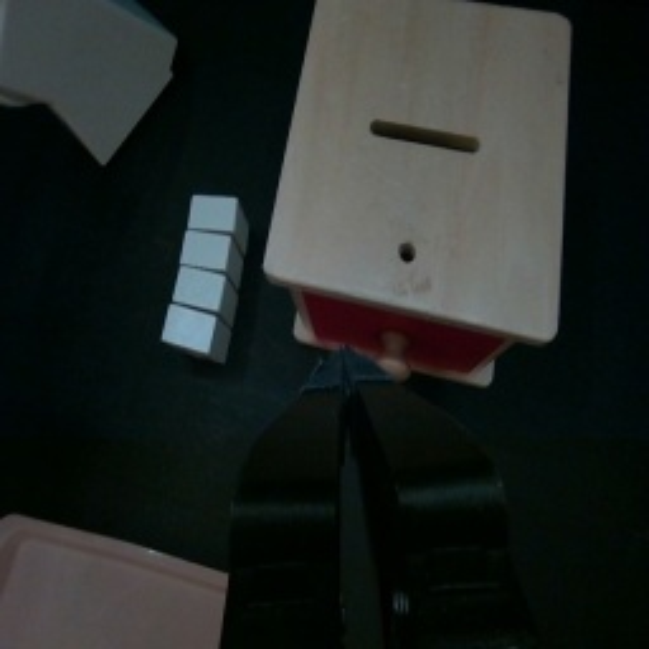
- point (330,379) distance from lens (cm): 12
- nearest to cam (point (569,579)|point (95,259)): point (569,579)
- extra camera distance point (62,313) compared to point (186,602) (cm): 6
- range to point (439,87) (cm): 22
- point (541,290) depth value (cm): 20
